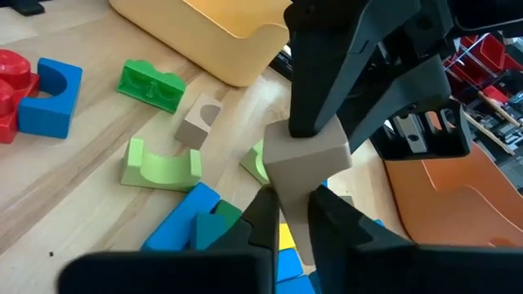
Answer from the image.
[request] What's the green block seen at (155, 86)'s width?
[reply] Approx. 3.6 cm.
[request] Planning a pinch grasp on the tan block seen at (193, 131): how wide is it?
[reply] Approx. 2.6 cm.
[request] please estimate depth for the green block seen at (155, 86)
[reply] Approx. 27.9 cm.
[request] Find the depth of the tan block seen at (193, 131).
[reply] Approx. 26.9 cm.
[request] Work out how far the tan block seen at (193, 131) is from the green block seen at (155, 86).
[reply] Approx. 6.4 cm.
